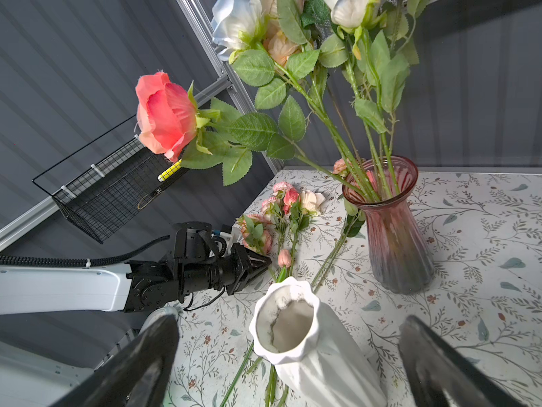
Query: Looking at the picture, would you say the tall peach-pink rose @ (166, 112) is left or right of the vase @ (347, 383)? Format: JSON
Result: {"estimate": "left"}
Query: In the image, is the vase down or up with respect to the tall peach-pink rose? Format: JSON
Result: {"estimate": "down"}
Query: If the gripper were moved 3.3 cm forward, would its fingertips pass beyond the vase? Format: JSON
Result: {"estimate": false}
